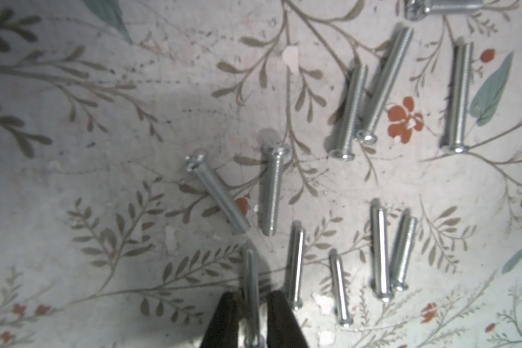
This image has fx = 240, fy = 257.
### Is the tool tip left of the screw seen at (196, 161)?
Nope.

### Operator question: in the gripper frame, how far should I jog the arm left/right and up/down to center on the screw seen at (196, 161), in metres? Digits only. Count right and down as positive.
-0.017, -0.056

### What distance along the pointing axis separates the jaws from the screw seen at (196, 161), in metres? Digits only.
0.007

